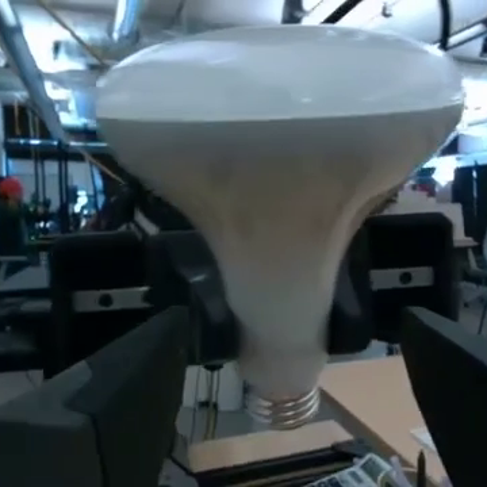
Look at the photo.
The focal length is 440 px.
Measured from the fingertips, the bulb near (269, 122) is 4.9 centimetres away.
